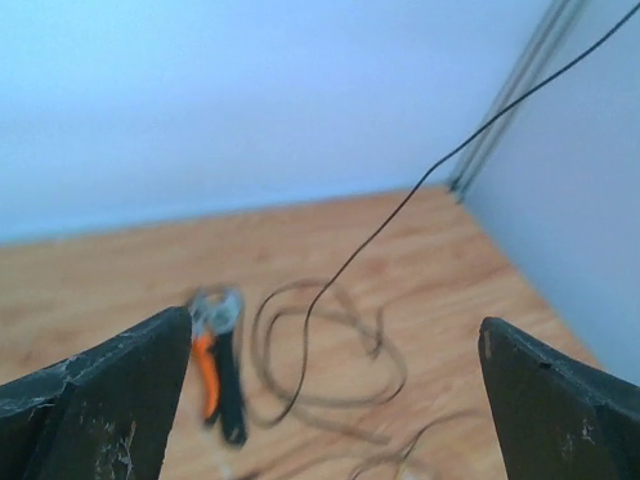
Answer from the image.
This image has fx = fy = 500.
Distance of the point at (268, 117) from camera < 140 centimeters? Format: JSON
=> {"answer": true}
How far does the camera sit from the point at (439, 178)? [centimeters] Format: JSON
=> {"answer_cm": 94.6}
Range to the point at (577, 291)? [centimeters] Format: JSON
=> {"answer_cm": 79.2}
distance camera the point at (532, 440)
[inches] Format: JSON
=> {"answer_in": 4.1}
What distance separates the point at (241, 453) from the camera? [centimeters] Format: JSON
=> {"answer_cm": 47.3}
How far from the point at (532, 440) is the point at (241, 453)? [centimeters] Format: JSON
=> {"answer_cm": 42.0}
